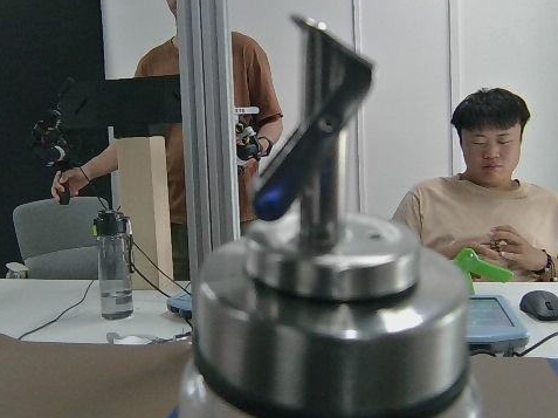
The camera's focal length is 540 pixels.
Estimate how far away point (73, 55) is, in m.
2.739
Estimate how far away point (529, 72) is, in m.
2.391
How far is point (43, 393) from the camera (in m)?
0.616
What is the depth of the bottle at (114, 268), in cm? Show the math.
Actual size ≈ 23.7 cm
Edges: (110, 210), (119, 318)
Size in pixels = √((119 − 110)² + (318 − 210)²) = 108 px
Depth = focal length × actual size ÷ size in pixels = 540 × 23.7 ÷ 108 = 118.5 cm
